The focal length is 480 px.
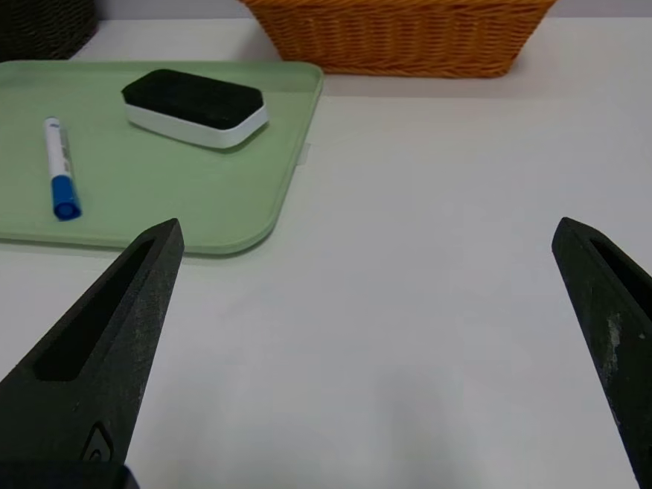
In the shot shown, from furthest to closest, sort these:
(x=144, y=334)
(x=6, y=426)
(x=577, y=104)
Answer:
(x=577, y=104) > (x=144, y=334) > (x=6, y=426)

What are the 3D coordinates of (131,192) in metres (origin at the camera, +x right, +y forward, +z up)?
(-0.146, 0.362, 0.039)

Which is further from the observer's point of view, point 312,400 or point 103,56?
point 103,56

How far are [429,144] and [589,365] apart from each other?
0.682 feet

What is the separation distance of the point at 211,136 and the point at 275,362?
20.8 cm

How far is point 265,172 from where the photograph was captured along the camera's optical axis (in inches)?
14.51

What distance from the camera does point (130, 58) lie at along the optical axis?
54.9 cm

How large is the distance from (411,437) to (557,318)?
0.11 meters

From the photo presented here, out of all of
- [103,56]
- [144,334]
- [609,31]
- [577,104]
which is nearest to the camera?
[144,334]

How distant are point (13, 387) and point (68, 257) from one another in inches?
10.97

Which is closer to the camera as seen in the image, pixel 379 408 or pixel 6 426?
pixel 6 426

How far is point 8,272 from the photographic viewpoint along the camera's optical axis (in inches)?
12.26

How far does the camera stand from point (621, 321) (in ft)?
0.29

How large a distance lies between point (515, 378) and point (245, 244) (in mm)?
175

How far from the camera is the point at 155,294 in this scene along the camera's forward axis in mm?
103

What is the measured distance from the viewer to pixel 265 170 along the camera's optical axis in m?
0.37

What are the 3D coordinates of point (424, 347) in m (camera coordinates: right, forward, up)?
(0.052, 0.251, -0.054)

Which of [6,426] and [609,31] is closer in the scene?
[6,426]

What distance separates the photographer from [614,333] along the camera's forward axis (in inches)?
3.57

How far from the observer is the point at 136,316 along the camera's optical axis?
0.296ft

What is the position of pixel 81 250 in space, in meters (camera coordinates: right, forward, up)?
(-0.164, 0.322, -0.004)

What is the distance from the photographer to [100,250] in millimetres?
321

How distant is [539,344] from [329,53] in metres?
0.34
